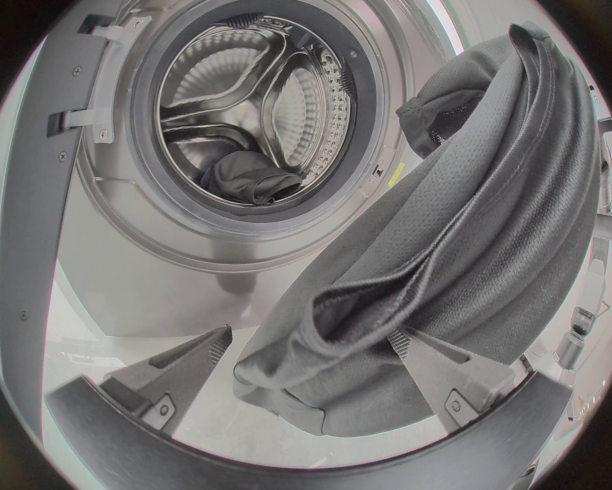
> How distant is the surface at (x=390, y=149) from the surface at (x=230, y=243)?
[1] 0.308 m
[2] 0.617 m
1
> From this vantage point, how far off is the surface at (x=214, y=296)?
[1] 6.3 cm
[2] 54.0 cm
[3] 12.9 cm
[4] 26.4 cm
4
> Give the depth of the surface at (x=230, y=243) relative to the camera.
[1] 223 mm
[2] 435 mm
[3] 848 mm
1
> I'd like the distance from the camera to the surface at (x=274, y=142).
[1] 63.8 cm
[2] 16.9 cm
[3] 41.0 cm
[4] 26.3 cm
3
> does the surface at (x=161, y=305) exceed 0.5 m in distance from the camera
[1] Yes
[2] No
2
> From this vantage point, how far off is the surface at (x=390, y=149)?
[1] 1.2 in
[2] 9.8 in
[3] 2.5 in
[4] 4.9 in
2
